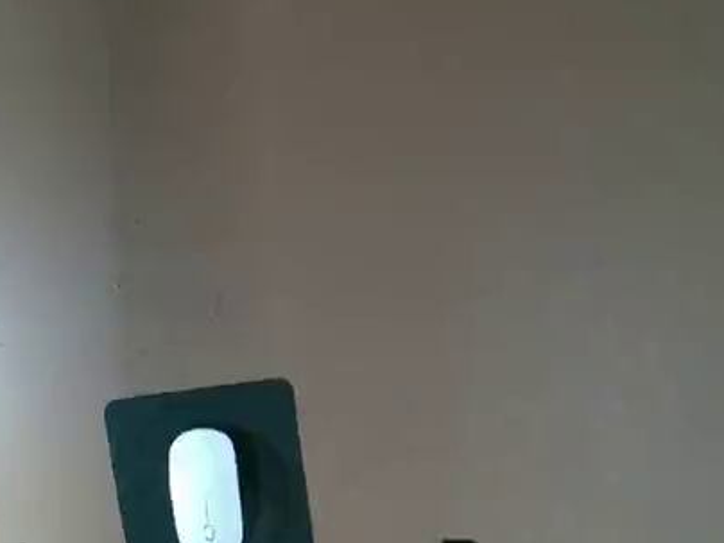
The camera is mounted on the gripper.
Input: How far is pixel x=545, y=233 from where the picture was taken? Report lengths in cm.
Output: 60.6 cm.
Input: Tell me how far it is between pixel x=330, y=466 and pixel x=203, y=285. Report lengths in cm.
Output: 19.2 cm.
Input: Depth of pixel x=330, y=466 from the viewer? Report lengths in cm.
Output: 59.9 cm.
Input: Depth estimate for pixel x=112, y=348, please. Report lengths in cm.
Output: 57.4 cm.
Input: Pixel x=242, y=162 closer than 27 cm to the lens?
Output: No.
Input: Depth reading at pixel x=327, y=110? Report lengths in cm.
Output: 58.2 cm.
